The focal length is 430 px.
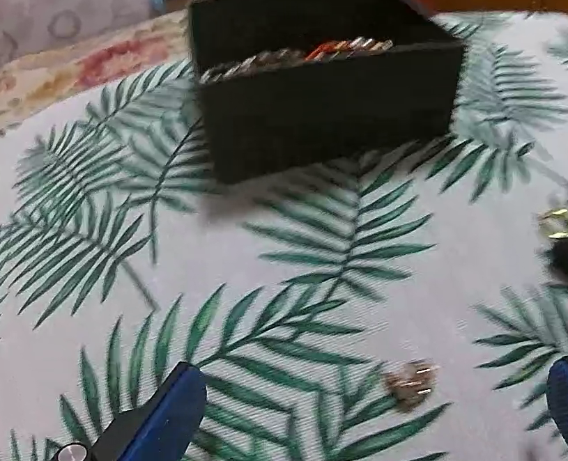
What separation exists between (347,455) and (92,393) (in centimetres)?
9.5

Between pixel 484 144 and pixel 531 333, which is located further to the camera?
pixel 484 144

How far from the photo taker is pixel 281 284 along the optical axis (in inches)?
6.47

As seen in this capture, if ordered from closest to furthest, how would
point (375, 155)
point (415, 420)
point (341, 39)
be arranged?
point (415, 420)
point (375, 155)
point (341, 39)

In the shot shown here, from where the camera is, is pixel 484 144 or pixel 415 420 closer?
pixel 415 420

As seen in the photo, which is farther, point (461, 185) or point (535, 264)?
point (461, 185)

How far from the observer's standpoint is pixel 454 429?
0.387 feet

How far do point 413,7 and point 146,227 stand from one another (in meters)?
0.187

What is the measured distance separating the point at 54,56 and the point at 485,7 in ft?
5.160

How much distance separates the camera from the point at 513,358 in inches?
5.13

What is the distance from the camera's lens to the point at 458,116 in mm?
229

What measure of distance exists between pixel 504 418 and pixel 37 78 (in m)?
1.316

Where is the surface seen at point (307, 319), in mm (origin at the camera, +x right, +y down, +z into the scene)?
(8, 32, 153)

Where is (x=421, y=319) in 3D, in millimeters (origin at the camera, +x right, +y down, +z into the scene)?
(49, 33, 147)

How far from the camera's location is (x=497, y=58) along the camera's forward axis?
28.2cm

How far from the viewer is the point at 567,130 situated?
8.50 inches

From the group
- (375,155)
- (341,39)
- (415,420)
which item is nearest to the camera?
(415,420)

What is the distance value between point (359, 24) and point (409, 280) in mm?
205

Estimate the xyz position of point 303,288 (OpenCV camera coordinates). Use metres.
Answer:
(0.007, 0.022, 0.162)

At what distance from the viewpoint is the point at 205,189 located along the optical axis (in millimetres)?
206

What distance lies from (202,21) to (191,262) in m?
0.168

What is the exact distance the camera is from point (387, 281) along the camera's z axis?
15.9cm

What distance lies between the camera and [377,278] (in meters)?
0.161
